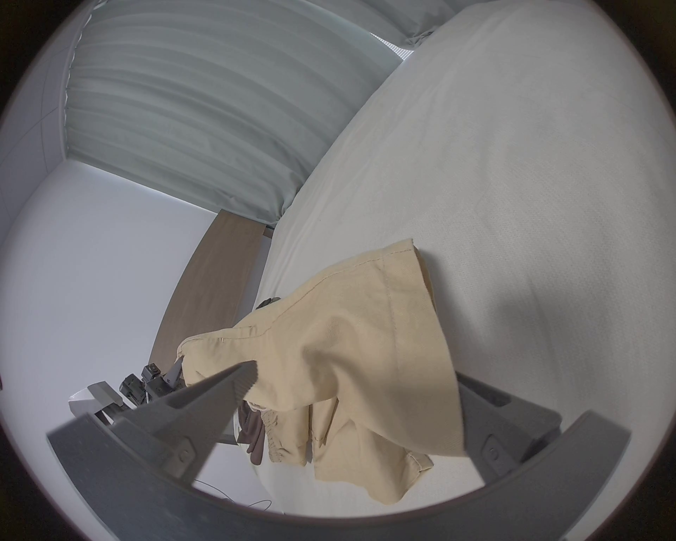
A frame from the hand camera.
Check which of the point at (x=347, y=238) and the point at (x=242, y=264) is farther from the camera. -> The point at (x=242, y=264).
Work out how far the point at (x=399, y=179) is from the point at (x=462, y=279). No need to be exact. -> Roughly 8 inches.
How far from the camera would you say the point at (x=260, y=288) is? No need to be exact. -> Roughly 40 inches.
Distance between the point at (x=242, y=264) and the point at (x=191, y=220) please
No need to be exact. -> Roughly 23 inches.
